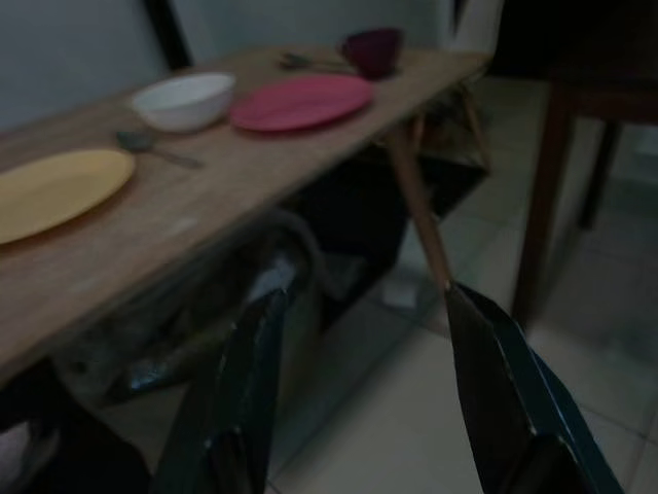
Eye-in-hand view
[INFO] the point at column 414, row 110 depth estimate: 0.578 m
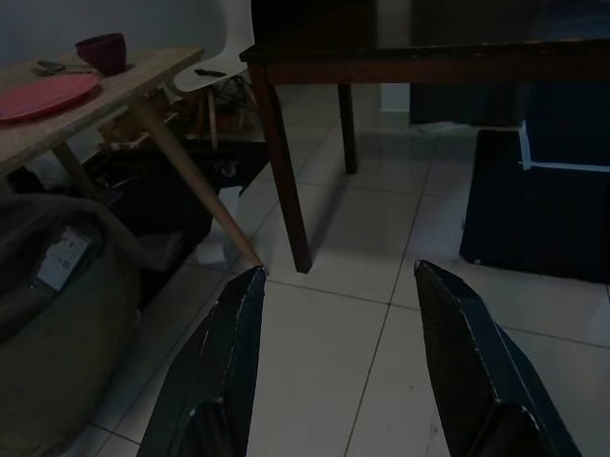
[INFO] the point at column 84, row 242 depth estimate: 0.790 m
